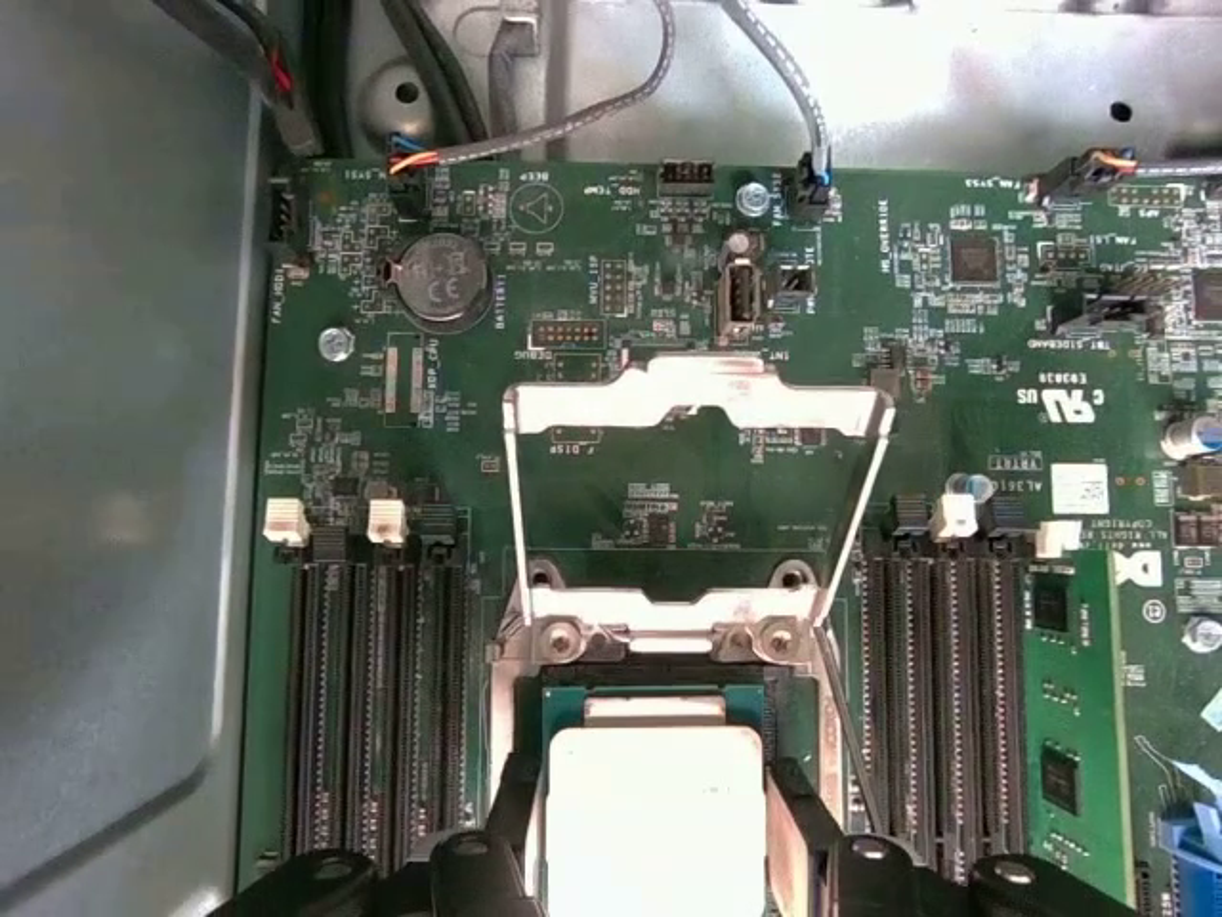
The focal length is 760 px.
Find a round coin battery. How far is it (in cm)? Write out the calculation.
Pixel: (443, 279)
Opposite edges: (416, 239), (473, 323)
Apparent size = sqrt((473 - 416)^2 + (323 - 239)^2) = 102 px
Actual size: about 2.2 cm
Depth = focal length * actual size / apparent size = 760 * 2.2 / 102 = 16.4 cm
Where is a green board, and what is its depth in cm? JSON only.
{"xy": [631, 247], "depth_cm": 17.4}
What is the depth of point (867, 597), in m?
0.165
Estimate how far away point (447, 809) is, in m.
0.159
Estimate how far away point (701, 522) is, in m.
0.168
